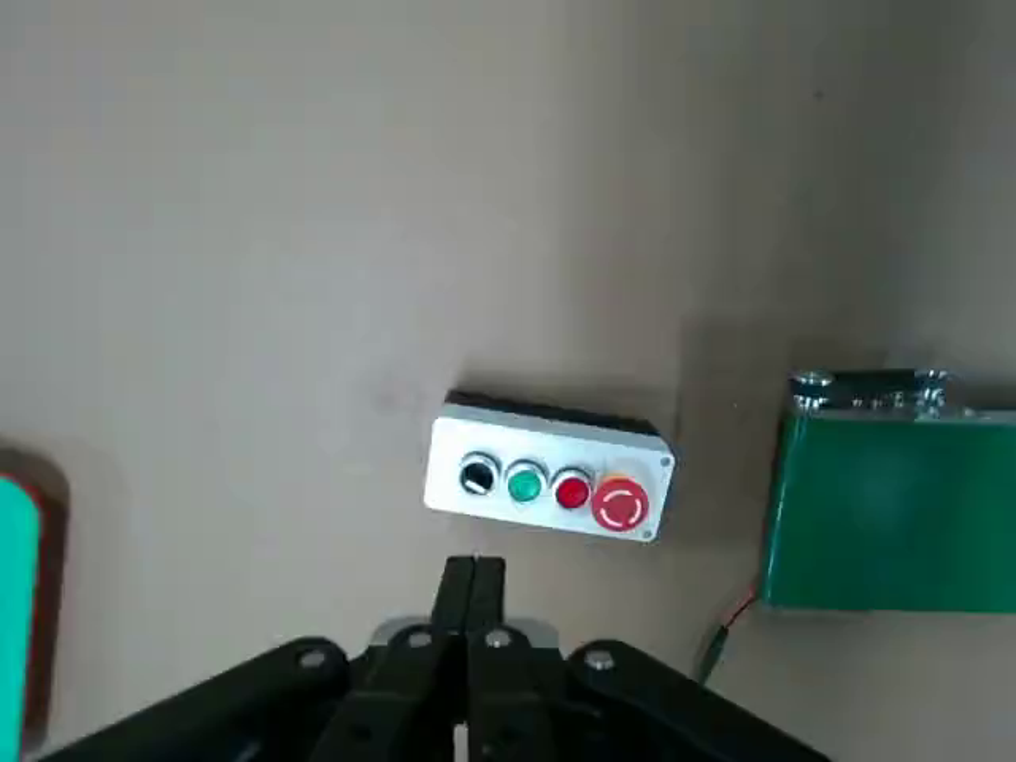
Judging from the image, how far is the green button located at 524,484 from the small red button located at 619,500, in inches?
About 2.6 inches, straight-line.
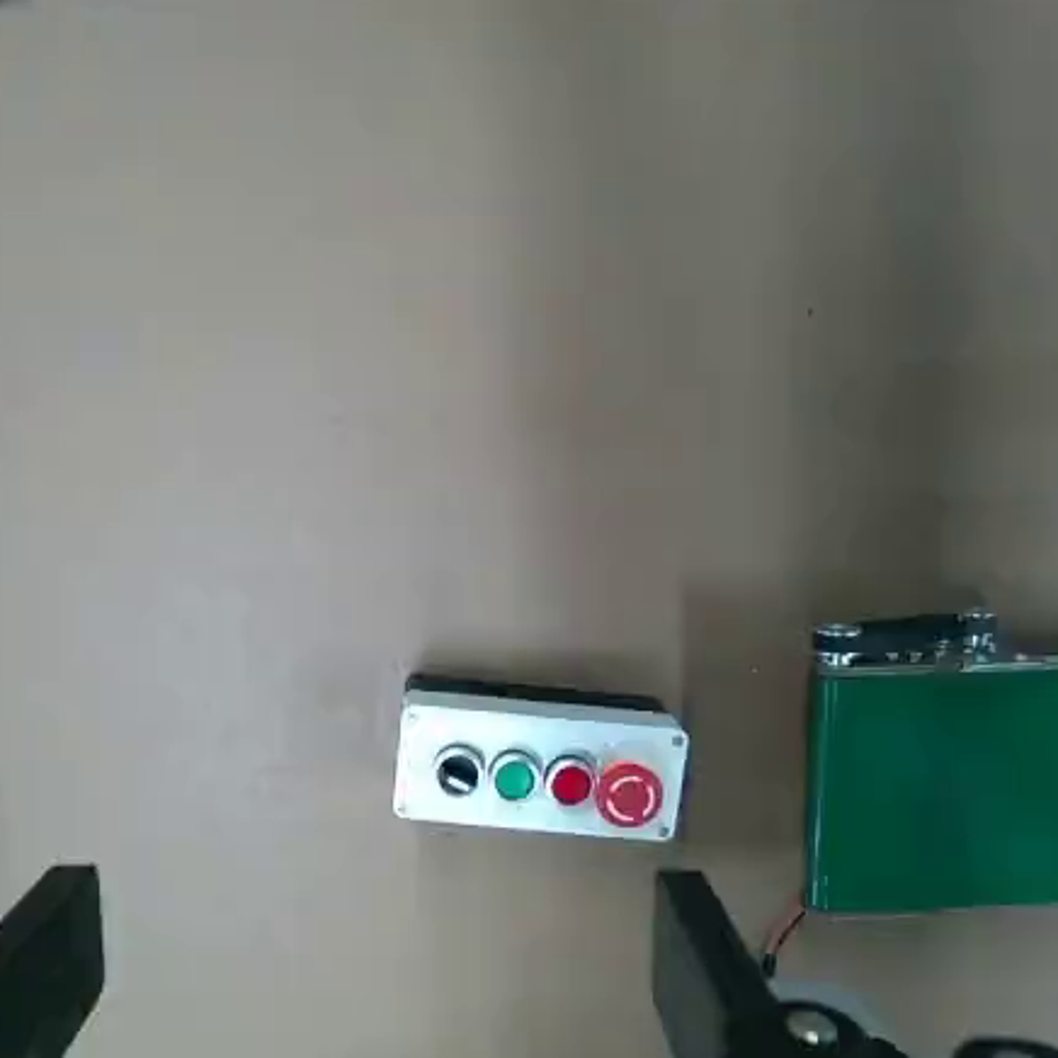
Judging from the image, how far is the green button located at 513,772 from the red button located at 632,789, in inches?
About 2.7 inches, straight-line.
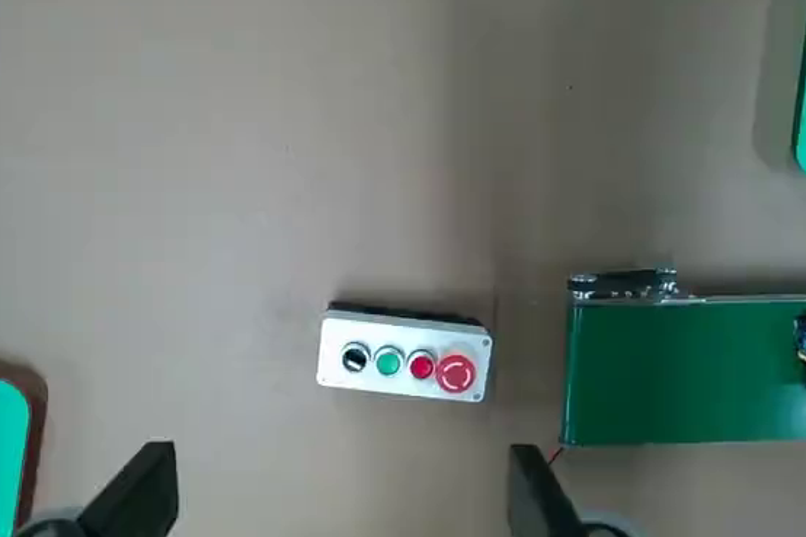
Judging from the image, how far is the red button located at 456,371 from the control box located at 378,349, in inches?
About 3.1 inches, straight-line.
